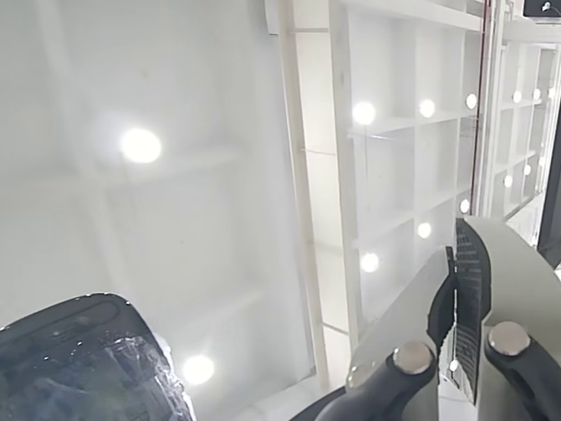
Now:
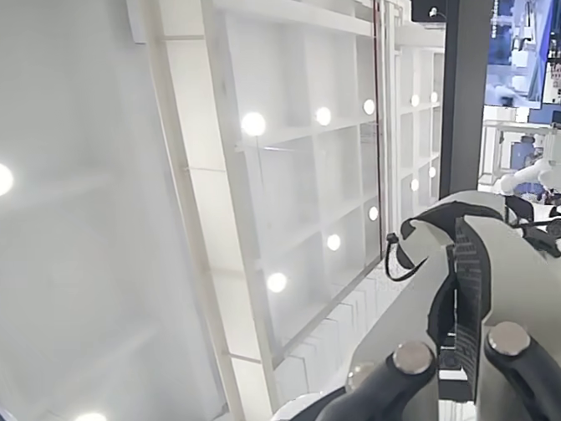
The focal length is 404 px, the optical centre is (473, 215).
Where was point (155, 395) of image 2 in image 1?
[261, 345]
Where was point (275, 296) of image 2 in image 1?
[366, 275]
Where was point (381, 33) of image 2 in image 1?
[490, 28]
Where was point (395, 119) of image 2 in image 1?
[496, 114]
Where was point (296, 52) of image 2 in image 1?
[409, 44]
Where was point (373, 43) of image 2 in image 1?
[481, 39]
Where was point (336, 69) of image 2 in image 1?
[444, 62]
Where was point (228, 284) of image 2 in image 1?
[332, 255]
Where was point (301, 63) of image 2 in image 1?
[412, 55]
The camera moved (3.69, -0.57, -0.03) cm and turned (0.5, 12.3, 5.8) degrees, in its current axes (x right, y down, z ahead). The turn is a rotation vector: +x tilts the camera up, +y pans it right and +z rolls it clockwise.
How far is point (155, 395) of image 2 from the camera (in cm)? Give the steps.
In image 1: (261, 345)
Lens distortion: too large to triangulate
Estimated depth: about 278.9 cm
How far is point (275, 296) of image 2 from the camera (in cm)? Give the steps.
In image 1: (366, 275)
Lens distortion: small
With the camera's turn undone = (366, 275) rotated by (-0.5, -12.3, -5.8) degrees = (274, 300)
Parallax in y = 300 - 296 = 4 px, too small to triangulate
Estimated depth: about 355.5 cm
